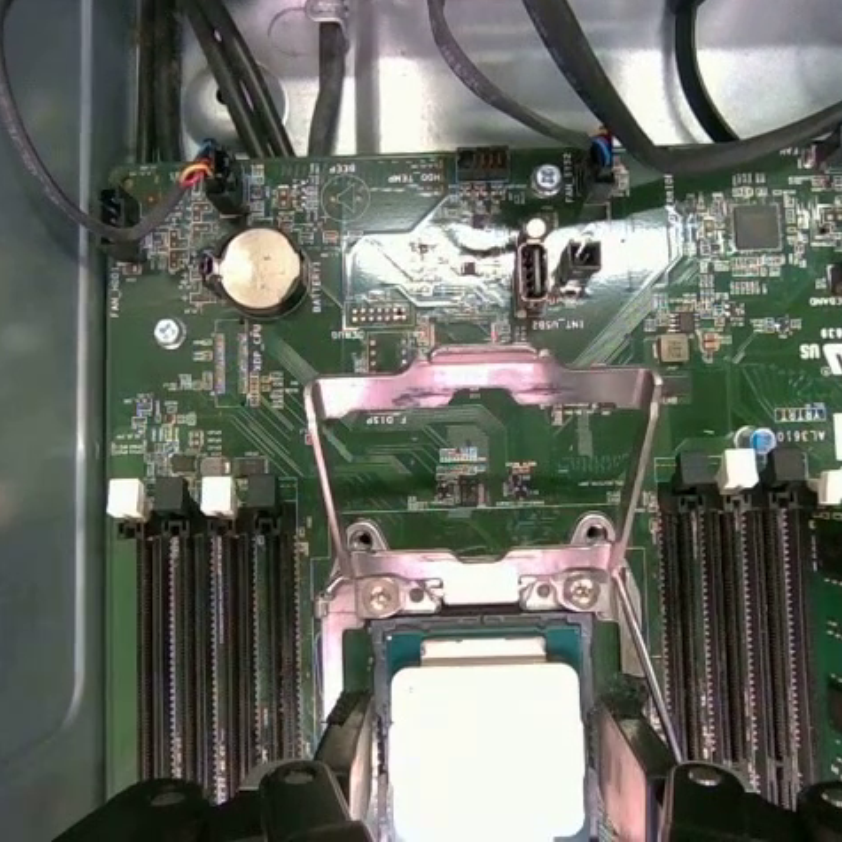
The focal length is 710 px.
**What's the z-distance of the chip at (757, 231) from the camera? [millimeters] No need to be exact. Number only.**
176

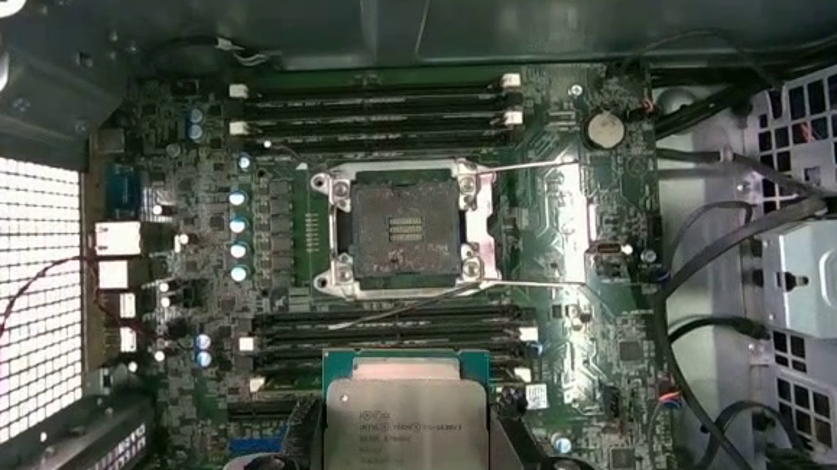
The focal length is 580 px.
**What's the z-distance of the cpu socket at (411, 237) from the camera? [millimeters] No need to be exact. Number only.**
318

